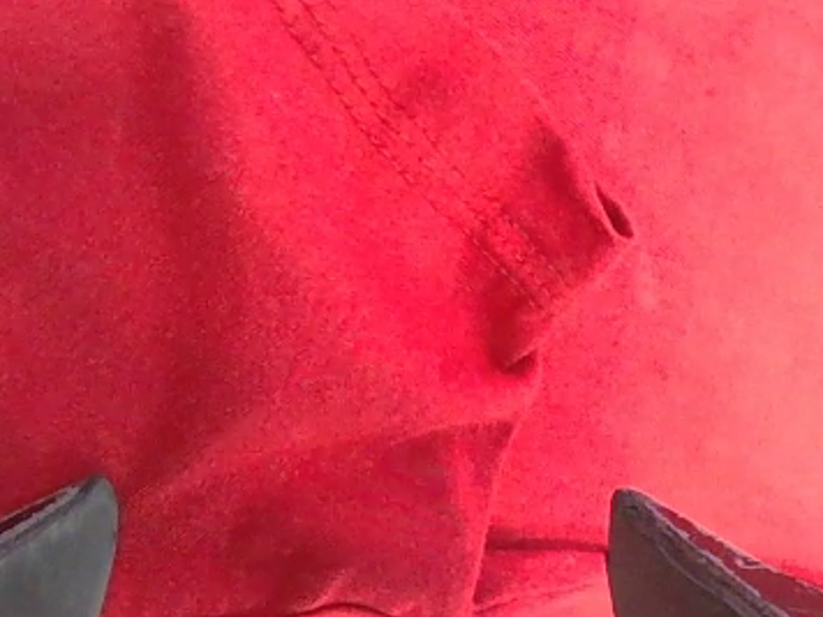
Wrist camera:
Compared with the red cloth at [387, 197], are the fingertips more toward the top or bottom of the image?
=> bottom
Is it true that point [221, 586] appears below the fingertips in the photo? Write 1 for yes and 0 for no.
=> 1
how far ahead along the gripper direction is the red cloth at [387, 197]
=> 1.8in
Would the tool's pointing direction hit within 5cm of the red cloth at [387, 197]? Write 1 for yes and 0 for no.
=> 1
